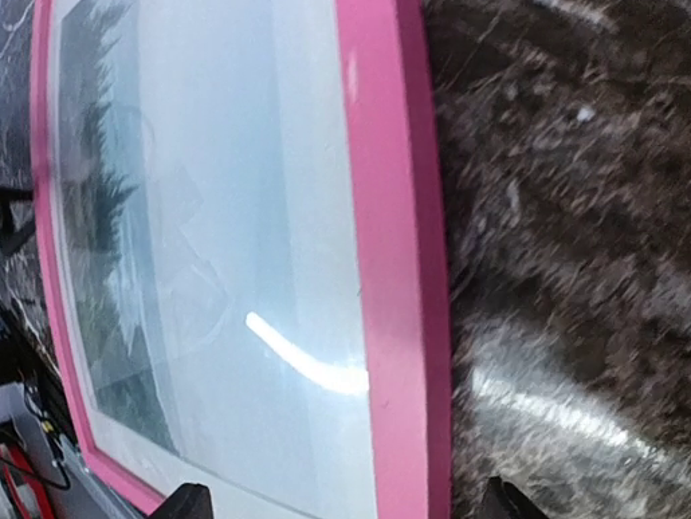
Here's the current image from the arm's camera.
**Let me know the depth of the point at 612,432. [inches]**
4.5

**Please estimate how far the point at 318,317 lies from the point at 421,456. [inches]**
2.4

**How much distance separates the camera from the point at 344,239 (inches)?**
6.0

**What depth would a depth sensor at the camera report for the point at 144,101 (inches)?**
8.6

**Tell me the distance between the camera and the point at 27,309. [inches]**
17.6

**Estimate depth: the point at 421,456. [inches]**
5.4

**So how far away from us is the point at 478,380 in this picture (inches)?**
5.5

